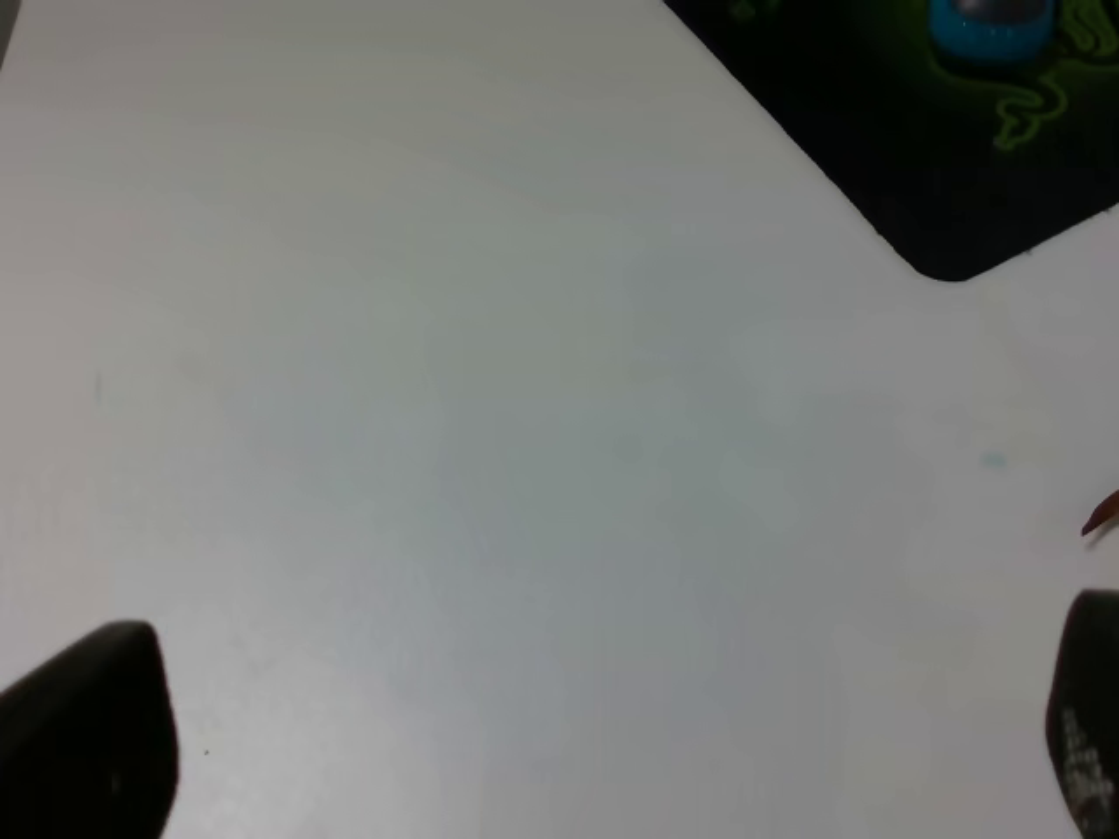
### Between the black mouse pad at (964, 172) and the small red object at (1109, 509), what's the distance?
Somewhere around 17.2 centimetres.

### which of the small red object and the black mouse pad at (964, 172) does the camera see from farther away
Looks like the black mouse pad.

